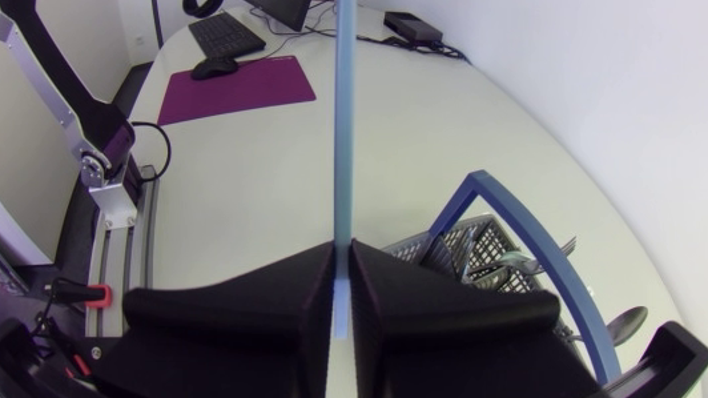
How much depth separates the spot at [280, 252] from the spot at [542, 100]?
A) 58.3 centimetres B) 40.7 centimetres C) 28.5 centimetres
C

How far does the spot at [280, 252] sit from the spot at [169, 33]?
A) 635.7 centimetres B) 412.8 centimetres C) 174.0 centimetres D) 268.0 centimetres
D

If you measured straight from the spot at [386, 89] to the spot at [542, 100] with a ruler, what would you get?
A) 100.4 centimetres B) 65.8 centimetres C) 43.2 centimetres D) 28.3 centimetres
C

how far away is the spot at [169, 33] from the camera in this shot
A) 124.8 centimetres B) 200.4 centimetres C) 321.6 centimetres
B

